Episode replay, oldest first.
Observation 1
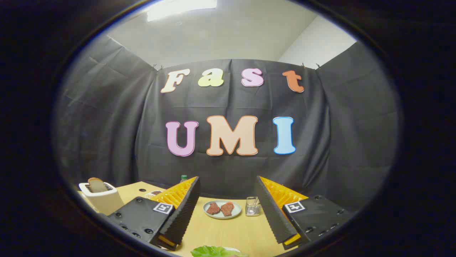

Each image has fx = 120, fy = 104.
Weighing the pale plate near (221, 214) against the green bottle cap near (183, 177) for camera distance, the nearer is the pale plate.
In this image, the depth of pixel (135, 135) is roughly 0.824 metres.
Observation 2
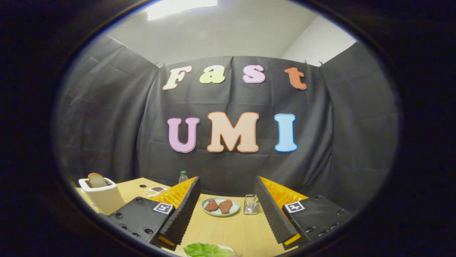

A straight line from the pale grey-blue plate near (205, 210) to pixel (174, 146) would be 0.599 metres long.
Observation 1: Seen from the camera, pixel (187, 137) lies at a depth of 0.838 metres.
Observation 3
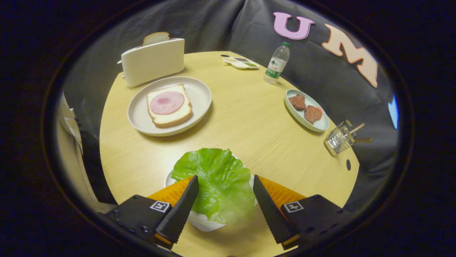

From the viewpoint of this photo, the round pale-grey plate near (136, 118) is 0.204 metres away.
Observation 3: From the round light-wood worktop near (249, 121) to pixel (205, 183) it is 0.200 metres.
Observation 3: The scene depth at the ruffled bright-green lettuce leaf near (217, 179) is 0.143 metres.
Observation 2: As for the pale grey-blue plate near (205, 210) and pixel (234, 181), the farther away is pixel (234, 181).
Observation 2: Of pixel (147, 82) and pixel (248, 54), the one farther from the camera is pixel (248, 54).
